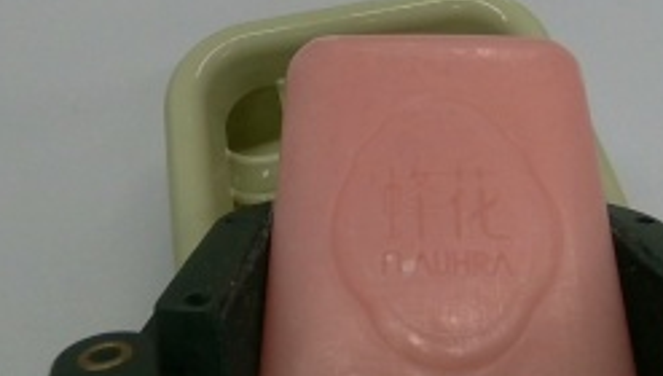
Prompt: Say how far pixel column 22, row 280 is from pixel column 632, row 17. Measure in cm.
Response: 17.7 centimetres

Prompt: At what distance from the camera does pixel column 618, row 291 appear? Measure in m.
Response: 0.079 metres

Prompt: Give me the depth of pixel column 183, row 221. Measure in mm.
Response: 108 millimetres

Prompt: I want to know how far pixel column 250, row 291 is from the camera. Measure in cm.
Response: 7.9 centimetres

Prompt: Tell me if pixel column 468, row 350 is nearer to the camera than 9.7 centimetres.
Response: Yep

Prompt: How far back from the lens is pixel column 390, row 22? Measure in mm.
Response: 131 millimetres

